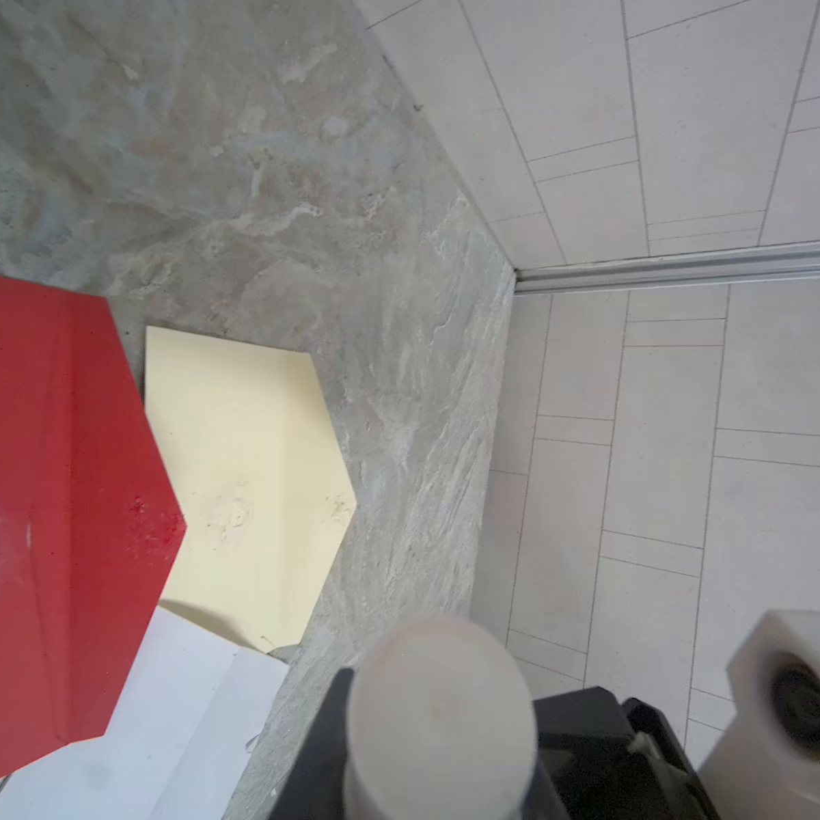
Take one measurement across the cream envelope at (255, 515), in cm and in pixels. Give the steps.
Actual size ~ 22.2 cm
Opposite edges: (241, 343), (267, 651)
Size in pixels = sqrt((267 - 241)**2 + (651 - 343)**2) = 309 px
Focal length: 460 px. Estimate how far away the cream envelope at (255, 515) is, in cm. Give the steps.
Depth = focal length * actual size / size in pixels = 460 * 22.2 / 309 = 33.0 cm
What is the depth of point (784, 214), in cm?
56.1
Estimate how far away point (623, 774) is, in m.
0.153
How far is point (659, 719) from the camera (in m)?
0.174
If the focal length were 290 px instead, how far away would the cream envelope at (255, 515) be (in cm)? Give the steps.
Depth = focal length * actual size / size in pixels = 290 * 22.2 / 309 = 20.8 cm
